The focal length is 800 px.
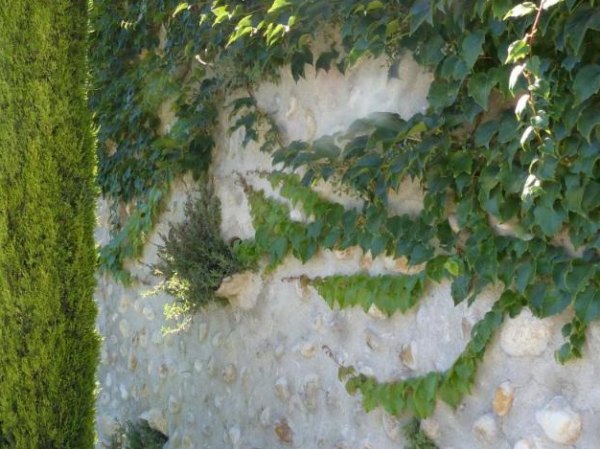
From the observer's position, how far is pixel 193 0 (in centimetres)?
409

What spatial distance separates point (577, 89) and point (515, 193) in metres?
0.39

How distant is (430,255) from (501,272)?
1.05ft

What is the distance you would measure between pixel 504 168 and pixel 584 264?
0.35 meters

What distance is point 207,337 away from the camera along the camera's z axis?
163 inches

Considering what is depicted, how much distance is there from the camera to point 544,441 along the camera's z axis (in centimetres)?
238

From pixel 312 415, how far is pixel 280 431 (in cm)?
26

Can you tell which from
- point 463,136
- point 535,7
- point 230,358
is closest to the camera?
point 535,7

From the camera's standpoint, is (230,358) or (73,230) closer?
(73,230)

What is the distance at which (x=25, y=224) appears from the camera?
9.95 feet

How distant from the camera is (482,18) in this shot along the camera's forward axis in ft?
7.73

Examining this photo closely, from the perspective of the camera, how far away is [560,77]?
2.19m

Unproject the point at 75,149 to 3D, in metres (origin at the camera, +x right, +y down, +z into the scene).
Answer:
(-0.90, -0.30, 3.12)

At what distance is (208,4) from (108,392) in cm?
274

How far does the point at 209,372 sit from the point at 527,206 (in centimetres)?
232

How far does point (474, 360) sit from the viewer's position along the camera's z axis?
2566 mm

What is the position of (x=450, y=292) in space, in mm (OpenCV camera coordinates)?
(491, 224, 2638)

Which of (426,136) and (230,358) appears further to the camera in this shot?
(230,358)

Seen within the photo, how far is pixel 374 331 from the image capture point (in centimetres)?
304

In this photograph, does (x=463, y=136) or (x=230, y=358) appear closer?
(x=463, y=136)

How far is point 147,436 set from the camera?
4.70m

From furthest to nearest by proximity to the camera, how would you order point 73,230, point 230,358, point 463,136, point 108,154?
point 108,154 → point 230,358 → point 73,230 → point 463,136

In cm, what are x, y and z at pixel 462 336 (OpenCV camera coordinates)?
(53, 37, 266)
